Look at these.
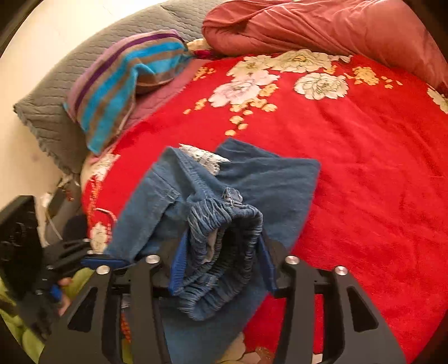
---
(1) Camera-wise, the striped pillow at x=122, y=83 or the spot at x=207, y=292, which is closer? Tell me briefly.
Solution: The spot at x=207, y=292 is in front.
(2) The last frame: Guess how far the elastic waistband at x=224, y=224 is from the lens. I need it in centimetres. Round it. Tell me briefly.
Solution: That's 10 centimetres.
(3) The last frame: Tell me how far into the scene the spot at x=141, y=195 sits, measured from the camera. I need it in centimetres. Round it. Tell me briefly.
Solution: 17 centimetres or so.
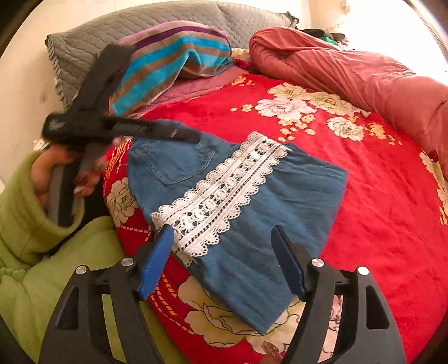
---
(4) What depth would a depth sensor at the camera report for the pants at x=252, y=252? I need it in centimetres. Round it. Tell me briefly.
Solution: About 16 centimetres from the camera.
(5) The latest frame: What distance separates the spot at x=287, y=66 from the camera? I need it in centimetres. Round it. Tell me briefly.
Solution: 58 centimetres, roughly.
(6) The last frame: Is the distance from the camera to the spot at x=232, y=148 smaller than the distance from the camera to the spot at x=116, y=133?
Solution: no
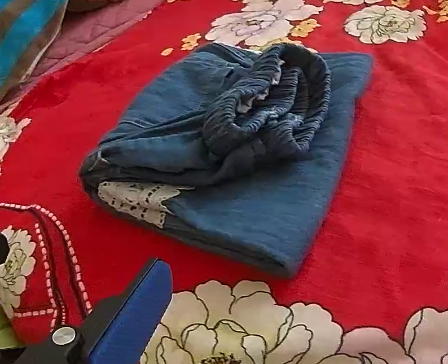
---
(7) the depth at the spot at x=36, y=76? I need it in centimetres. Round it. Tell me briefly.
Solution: Roughly 60 centimetres.
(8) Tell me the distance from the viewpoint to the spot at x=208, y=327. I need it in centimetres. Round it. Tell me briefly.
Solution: The spot at x=208, y=327 sits about 18 centimetres away.
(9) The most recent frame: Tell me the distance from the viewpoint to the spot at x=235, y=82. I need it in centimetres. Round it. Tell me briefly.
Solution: 27 centimetres from the camera.
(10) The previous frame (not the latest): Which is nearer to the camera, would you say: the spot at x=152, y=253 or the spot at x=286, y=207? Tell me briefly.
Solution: Going with the spot at x=152, y=253.
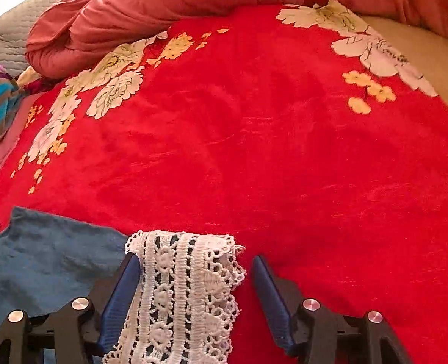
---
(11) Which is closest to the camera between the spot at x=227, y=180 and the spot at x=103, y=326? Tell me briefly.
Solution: The spot at x=103, y=326 is closer to the camera.
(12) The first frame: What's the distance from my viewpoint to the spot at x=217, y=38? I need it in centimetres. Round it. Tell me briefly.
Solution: It's roughly 54 centimetres from the lens.
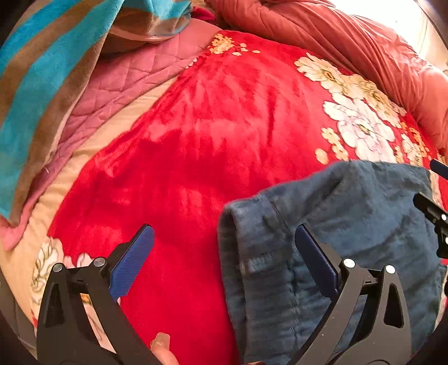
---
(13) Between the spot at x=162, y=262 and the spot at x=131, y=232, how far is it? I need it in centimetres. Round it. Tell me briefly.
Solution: About 4 centimetres.
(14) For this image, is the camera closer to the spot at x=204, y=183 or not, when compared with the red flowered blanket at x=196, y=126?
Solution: yes
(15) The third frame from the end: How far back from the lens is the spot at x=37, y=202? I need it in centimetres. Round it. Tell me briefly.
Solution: That's 32 centimetres.
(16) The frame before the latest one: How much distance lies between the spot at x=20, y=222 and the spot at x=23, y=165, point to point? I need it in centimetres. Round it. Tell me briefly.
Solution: Approximately 23 centimetres.
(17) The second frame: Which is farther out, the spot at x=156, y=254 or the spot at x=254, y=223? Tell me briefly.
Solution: The spot at x=254, y=223 is more distant.
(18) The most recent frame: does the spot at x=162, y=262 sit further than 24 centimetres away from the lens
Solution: no
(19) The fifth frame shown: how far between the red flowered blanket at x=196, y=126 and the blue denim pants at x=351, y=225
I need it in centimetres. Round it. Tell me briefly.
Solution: Looks like 17 centimetres.
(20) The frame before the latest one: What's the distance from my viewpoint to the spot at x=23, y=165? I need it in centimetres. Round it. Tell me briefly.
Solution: 34 centimetres or so.
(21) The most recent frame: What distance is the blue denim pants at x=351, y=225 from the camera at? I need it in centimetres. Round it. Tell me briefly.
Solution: Approximately 11 centimetres.
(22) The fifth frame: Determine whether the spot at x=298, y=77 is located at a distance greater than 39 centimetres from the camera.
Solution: no
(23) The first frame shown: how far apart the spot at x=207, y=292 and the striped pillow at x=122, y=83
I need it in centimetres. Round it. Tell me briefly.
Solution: approx 65 centimetres
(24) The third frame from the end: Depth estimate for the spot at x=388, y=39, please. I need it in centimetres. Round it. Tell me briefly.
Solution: About 34 centimetres.
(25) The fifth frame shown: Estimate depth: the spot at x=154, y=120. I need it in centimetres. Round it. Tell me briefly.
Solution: I'd say 17 centimetres.
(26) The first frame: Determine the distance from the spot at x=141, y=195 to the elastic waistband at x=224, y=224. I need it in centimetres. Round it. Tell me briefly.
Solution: roughly 11 centimetres
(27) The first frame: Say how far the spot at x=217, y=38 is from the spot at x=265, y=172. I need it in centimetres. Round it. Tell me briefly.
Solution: About 73 centimetres, straight-line.
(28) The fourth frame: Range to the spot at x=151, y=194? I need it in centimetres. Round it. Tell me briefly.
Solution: Approximately 17 centimetres.
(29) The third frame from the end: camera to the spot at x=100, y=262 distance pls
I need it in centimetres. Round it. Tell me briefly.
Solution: It's about 24 centimetres away.
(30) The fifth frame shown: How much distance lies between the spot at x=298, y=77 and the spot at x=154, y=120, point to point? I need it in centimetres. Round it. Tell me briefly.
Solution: approx 25 centimetres
